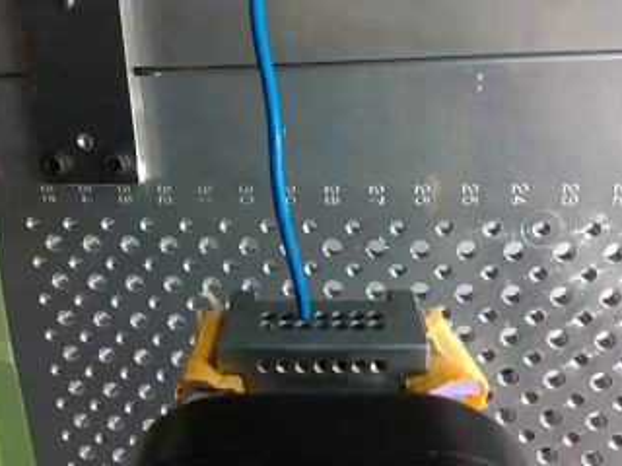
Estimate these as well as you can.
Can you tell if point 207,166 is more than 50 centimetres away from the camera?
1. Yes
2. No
2. No
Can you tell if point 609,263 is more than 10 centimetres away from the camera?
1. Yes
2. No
1. Yes
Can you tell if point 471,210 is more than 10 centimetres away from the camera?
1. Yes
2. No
1. Yes
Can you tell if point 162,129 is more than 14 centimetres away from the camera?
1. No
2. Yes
2. Yes
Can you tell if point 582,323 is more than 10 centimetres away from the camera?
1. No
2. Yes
2. Yes
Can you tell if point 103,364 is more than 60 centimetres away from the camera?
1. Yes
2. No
2. No
